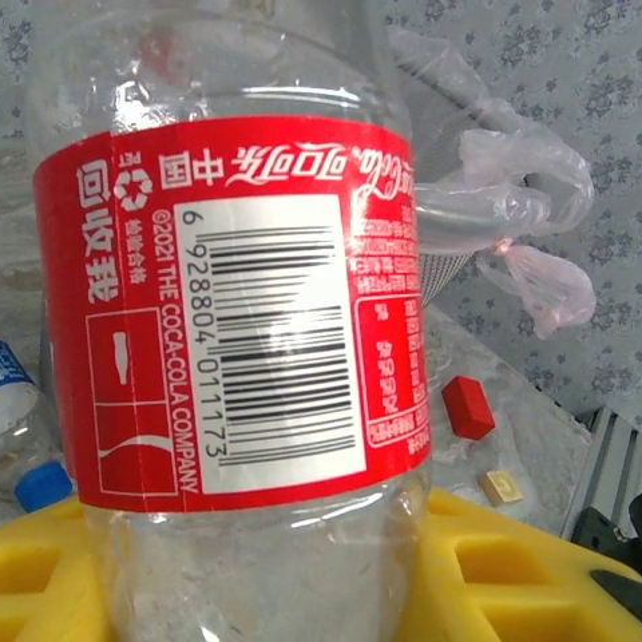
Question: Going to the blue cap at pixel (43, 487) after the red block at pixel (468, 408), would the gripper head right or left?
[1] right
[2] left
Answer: 2

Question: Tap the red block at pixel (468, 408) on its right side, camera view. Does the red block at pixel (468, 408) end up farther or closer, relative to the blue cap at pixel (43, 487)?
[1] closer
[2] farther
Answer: 1

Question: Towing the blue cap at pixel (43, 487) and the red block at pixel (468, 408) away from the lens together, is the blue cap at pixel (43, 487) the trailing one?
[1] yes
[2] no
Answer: 1

